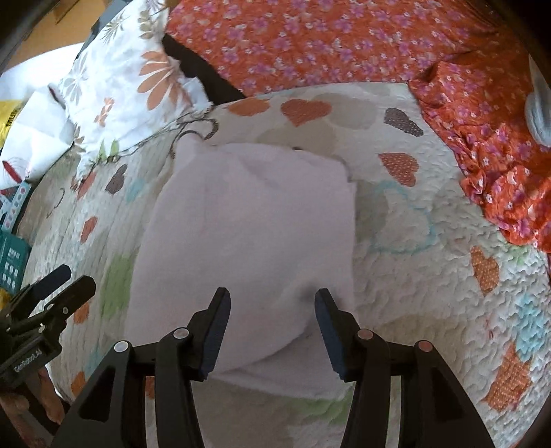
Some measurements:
1. When you look at this photo, can you tell me which of the two, the pale pink garment near 248,221 or the spot at pixel 182,155, is positioned farther away from the camera that took it?
spot at pixel 182,155
2. I need to know: is the spot at pixel 169,139 over 200 millimetres from the camera?
yes
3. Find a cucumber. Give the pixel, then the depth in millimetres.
no cucumber visible
4. Which is nearer to us in this shot, the spot at pixel 342,252 or the spot at pixel 399,124?
spot at pixel 342,252
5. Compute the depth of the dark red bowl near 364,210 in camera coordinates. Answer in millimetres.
not found
